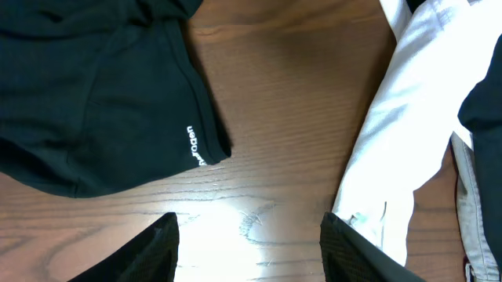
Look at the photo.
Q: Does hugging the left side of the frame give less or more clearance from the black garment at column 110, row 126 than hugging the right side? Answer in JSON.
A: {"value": "less"}
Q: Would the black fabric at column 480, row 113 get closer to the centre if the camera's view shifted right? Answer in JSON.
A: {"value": "yes"}
